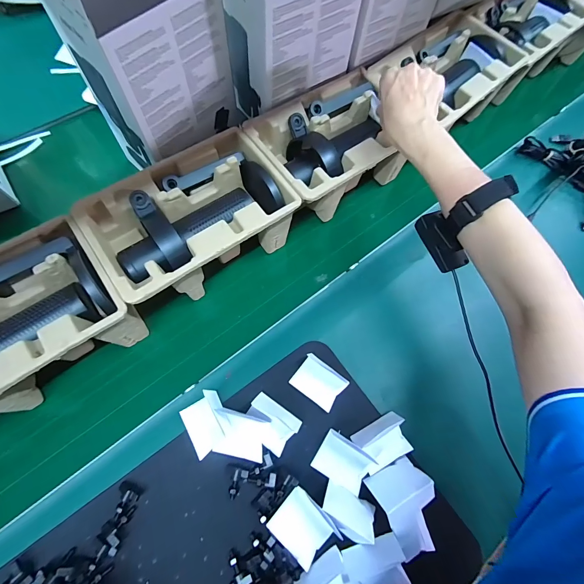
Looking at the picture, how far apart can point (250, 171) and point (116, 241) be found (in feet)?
0.615

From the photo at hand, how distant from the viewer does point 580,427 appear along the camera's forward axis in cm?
21.5

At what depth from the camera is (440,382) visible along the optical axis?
430 millimetres

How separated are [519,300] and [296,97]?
0.378 meters

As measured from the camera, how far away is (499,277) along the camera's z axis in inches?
11.73

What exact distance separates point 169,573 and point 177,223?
1.245ft

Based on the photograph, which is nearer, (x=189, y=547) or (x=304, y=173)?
(x=189, y=547)

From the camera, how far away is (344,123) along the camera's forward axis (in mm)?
459

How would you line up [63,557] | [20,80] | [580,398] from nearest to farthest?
[580,398] → [63,557] → [20,80]

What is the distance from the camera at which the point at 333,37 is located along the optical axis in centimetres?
40.2

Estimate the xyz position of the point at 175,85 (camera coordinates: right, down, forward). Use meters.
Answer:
(-0.135, -0.239, 0.363)

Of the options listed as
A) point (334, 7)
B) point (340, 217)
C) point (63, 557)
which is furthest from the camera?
point (340, 217)

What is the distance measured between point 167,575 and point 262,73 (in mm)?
568

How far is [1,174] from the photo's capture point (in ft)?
1.505

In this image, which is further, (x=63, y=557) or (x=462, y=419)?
(x=462, y=419)

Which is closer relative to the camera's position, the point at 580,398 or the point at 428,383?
the point at 580,398

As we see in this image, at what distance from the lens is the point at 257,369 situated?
40.7 cm

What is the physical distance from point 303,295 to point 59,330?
0.965 feet

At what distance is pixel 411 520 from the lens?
13.06 inches

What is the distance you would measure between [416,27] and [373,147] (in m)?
0.242

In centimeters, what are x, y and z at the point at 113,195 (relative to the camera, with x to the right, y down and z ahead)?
(-20.5, -11.1, 36.0)

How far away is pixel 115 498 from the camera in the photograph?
1.088ft

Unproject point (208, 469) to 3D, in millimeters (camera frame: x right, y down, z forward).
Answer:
(-92, 197, 349)
